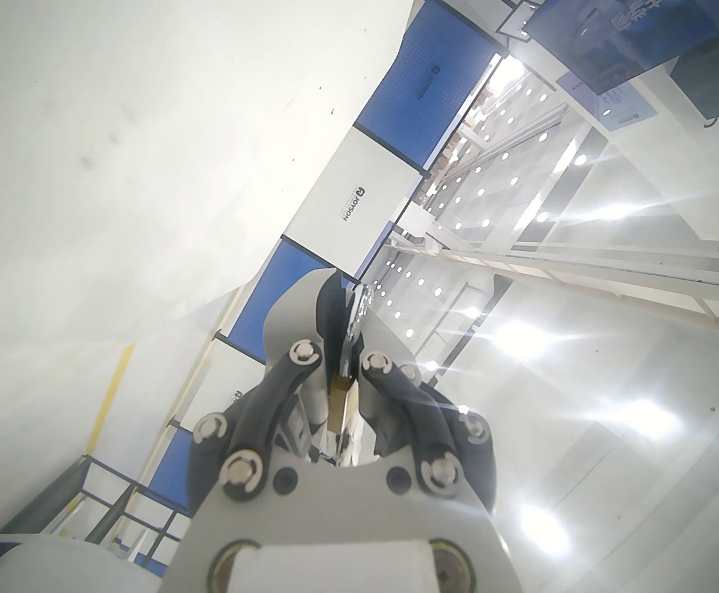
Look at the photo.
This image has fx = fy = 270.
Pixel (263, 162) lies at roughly 0.3 m from the camera.
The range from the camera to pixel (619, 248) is 3.6 m.
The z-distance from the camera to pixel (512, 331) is 5.3 m.
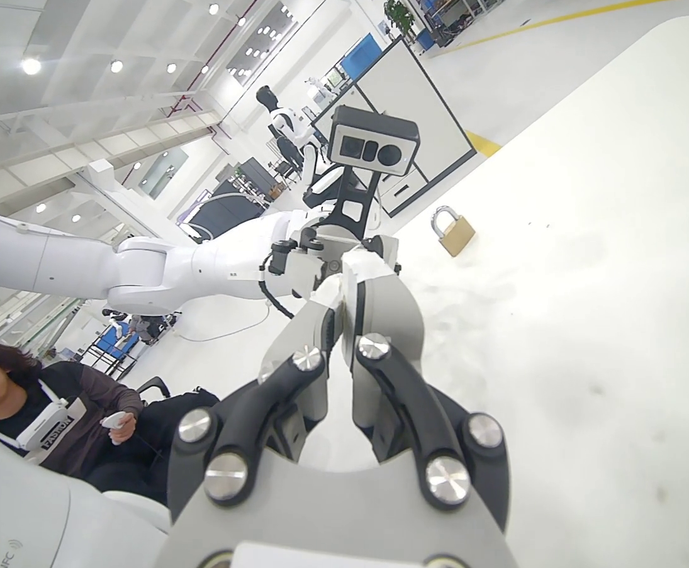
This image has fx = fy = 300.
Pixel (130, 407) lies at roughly 1.1 m from the camera.
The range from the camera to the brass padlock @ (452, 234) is 0.4 m.
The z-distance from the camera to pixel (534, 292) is 0.3 m.
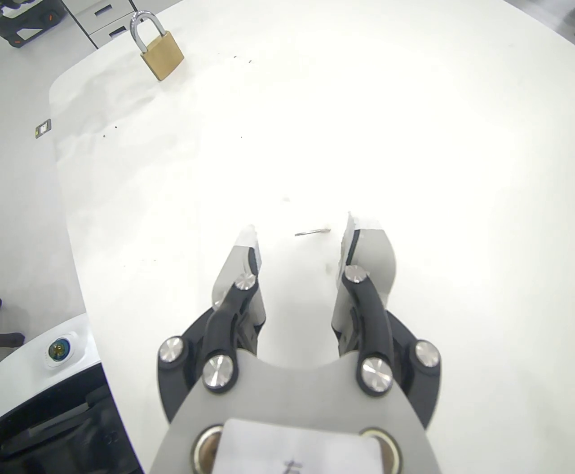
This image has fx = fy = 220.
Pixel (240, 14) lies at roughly 0.3 m from the camera.
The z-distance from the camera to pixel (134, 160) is 0.2 m.
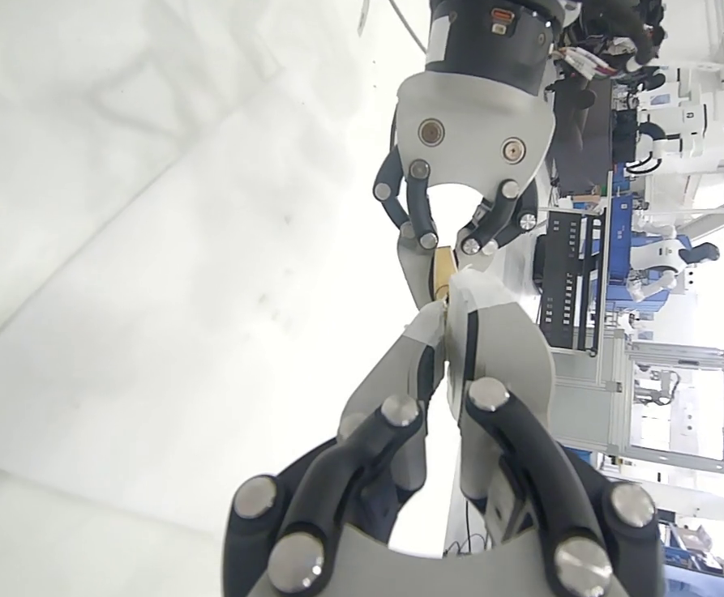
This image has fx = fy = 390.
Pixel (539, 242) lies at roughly 3.6 m from the camera.
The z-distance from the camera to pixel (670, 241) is 2.9 m.
